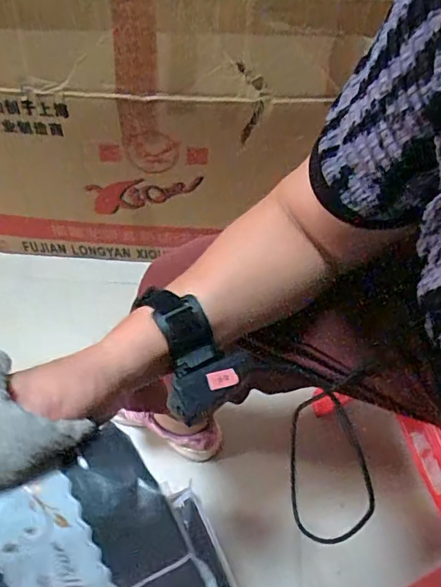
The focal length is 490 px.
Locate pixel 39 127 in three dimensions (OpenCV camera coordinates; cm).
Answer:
(-29.0, -26.3, 76.4)

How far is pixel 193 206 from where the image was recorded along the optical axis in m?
0.905

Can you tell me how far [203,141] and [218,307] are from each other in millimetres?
455

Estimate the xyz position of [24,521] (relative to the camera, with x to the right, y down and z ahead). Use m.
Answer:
(-0.116, 0.135, 0.271)

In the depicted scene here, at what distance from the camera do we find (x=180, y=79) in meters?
0.690

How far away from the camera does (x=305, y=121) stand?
0.773 m

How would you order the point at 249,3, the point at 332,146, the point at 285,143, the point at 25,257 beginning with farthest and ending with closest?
the point at 25,257
the point at 285,143
the point at 249,3
the point at 332,146

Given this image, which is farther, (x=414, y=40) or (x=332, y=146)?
(x=332, y=146)

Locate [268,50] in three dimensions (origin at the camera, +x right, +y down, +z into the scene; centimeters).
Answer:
(6.1, -31.9, 66.7)

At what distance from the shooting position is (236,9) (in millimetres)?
631

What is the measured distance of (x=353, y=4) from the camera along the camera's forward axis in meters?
0.641

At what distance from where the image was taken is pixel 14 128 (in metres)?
0.767

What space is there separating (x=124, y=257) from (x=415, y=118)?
0.844 meters

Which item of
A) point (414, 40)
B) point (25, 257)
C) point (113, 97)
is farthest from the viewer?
point (25, 257)

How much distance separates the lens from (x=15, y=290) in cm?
97.3

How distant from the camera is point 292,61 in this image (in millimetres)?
679

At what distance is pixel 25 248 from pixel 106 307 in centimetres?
22.1

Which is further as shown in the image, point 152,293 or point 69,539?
point 152,293

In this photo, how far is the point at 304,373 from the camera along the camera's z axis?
0.477 meters

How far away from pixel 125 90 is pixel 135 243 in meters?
0.356

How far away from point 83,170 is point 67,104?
0.435 ft

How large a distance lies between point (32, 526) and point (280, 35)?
0.632m

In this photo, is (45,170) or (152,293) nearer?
(152,293)
